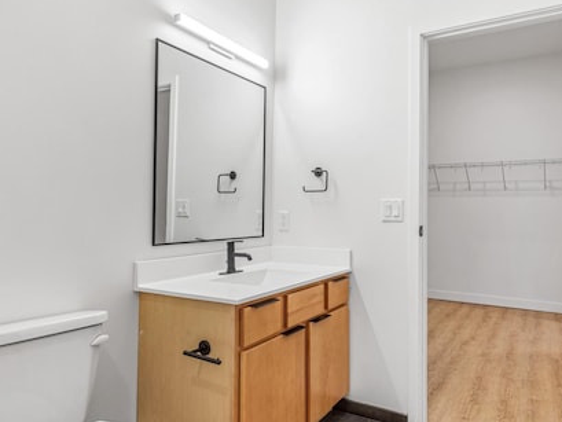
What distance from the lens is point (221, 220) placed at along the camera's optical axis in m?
2.13

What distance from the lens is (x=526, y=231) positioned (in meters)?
3.95

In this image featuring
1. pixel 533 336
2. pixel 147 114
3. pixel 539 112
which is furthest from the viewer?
pixel 539 112

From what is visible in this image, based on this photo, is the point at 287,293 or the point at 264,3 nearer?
the point at 287,293

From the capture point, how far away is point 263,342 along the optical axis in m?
1.55

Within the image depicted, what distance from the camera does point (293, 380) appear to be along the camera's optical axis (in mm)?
1715

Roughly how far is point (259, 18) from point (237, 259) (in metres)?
1.36

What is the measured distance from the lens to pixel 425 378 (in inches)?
77.5

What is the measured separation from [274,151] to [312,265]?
71cm

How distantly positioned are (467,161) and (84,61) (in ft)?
12.8

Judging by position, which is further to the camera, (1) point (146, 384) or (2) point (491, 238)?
(2) point (491, 238)

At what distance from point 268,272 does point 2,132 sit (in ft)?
3.95

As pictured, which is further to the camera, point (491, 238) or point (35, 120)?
point (491, 238)

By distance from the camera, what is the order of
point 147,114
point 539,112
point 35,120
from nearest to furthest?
point 35,120 → point 147,114 → point 539,112

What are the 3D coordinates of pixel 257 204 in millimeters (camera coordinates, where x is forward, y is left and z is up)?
(2349, 118, 38)

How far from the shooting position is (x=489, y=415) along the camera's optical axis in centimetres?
200

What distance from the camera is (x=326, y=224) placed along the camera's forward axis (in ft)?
7.39

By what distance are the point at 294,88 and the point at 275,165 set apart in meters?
0.46

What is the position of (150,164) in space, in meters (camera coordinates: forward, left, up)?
(1.81, 0.53, 0.20)

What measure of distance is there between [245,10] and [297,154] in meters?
0.82

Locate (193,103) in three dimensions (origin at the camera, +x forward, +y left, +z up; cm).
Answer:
(198, 39, 50)

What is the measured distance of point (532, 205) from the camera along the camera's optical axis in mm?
3904

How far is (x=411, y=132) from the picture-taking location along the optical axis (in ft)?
6.33
